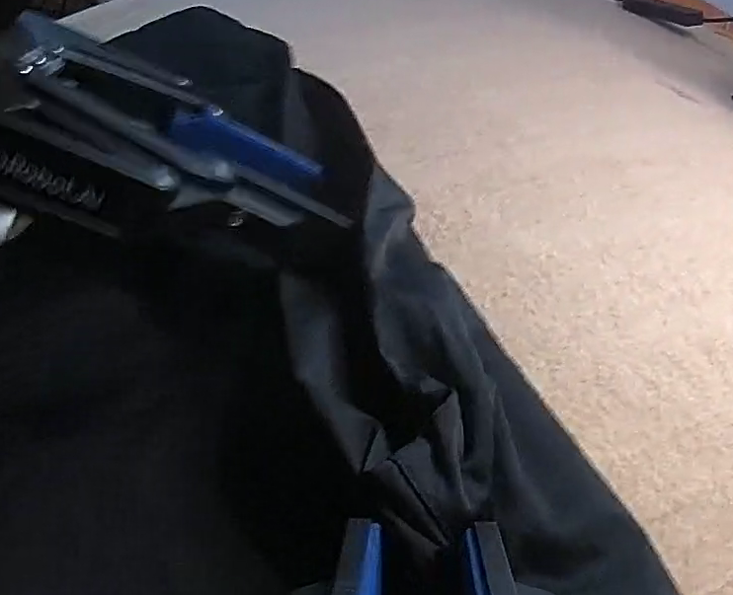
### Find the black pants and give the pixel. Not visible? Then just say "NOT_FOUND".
(89, 464)

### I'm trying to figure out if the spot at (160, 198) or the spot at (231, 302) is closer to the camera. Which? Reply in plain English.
Should be the spot at (160, 198).

